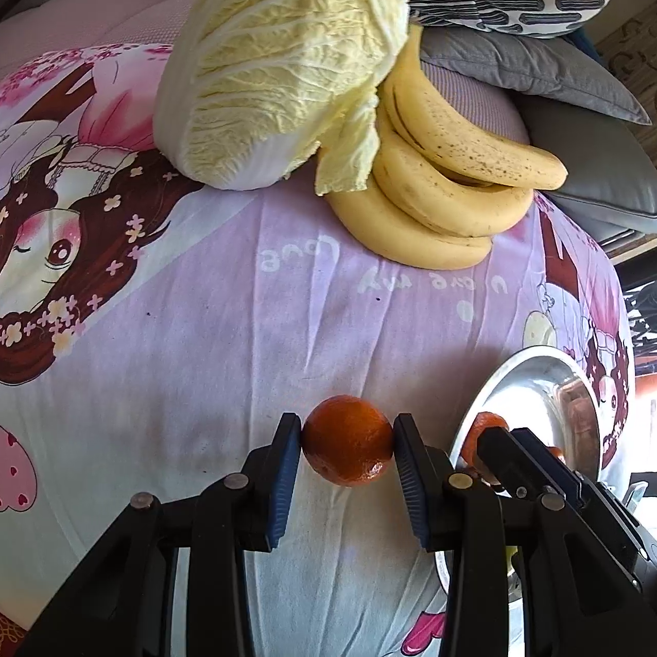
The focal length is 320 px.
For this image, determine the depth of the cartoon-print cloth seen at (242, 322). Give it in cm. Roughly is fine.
~17 centimeters
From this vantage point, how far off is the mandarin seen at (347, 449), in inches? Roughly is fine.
~4 inches
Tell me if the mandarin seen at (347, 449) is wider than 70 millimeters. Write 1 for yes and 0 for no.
0
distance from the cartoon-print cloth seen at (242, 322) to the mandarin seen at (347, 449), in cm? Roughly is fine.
~10 centimeters
